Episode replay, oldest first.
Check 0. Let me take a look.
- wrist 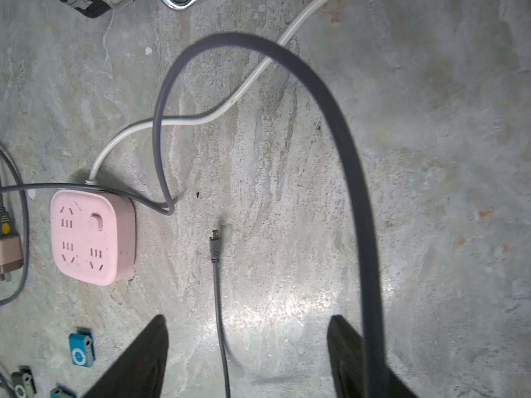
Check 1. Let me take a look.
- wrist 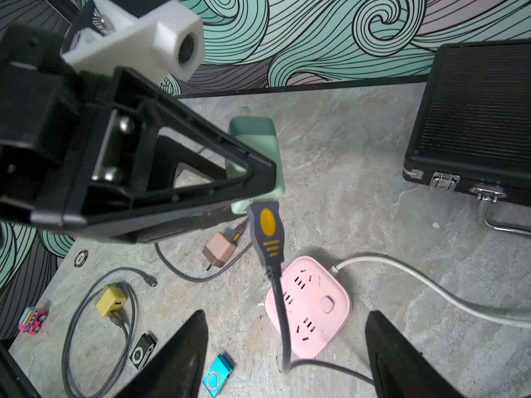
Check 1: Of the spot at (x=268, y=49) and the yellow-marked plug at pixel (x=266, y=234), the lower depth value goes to the yellow-marked plug at pixel (x=266, y=234).
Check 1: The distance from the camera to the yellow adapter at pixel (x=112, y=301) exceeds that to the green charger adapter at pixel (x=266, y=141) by 12.6in.
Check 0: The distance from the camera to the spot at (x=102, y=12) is 9.2in.
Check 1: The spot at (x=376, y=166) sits 14.3in from the camera.
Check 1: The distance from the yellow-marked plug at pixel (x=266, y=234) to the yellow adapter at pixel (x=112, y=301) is 18.1in.
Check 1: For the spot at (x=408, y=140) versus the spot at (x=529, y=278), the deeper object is the spot at (x=408, y=140).
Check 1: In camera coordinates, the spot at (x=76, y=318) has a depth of 19.8in.
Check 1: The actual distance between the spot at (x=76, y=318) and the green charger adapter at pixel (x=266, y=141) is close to 23.7in.
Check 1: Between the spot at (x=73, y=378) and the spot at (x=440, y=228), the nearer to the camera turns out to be the spot at (x=440, y=228).
